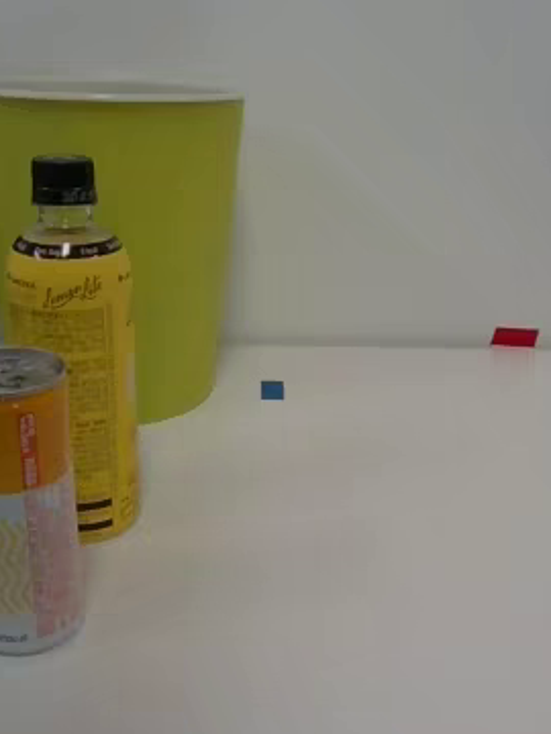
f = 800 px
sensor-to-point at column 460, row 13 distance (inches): 25.4
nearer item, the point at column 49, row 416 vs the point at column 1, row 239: point at column 49, row 416
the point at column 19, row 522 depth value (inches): 13.2
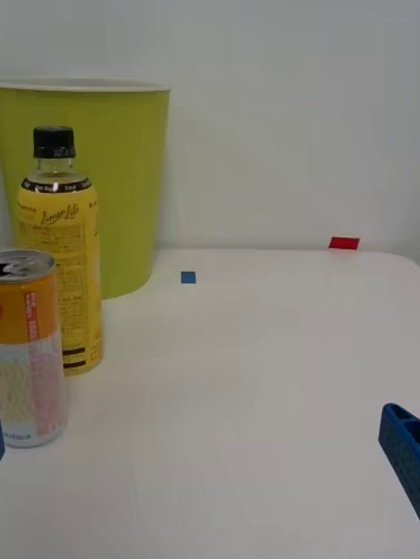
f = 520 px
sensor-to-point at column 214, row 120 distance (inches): 26.6
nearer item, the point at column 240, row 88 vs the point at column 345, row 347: point at column 345, row 347
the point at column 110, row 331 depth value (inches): 20.5
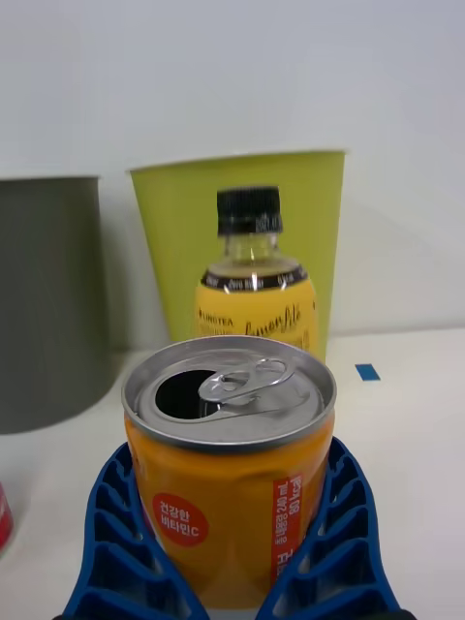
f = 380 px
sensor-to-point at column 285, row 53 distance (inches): 15.8
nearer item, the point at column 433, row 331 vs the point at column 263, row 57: point at column 263, row 57
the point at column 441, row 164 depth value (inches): 17.3
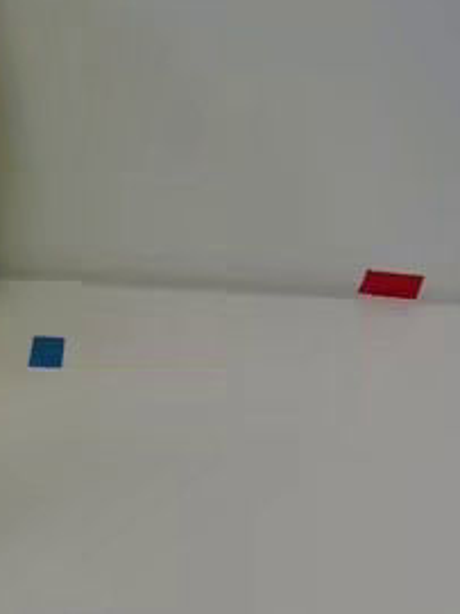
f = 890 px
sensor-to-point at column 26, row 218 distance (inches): 23.3
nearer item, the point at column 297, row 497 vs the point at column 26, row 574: point at column 26, row 574
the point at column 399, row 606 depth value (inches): 14.3
